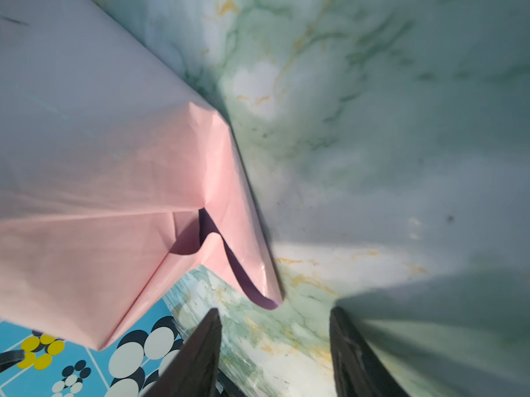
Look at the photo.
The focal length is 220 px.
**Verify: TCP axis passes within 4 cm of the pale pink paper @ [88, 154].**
nope

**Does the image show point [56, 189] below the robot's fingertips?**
nope

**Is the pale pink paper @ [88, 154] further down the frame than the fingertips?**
nope

